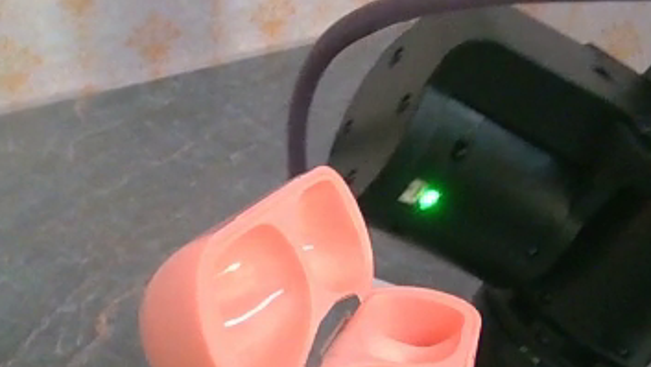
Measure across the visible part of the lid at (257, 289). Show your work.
Actual size ≈ 2.0 cm
Endpoints: (219, 227), (303, 365)
Size in pixels = sqrt((303 - 219)^2 + (365 - 227)^2) = 162 px
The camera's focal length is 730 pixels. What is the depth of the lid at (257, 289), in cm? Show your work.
Distance from the camera = focal length * actual size / size in pixels = 730 * 2.0 / 162 = 9.0 cm
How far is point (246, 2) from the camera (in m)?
0.76
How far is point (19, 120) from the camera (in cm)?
64.2
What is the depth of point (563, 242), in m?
0.20
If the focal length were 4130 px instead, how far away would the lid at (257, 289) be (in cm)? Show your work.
Distance from the camera = focal length * actual size / size in pixels = 4130 * 2.0 / 162 = 51.0 cm
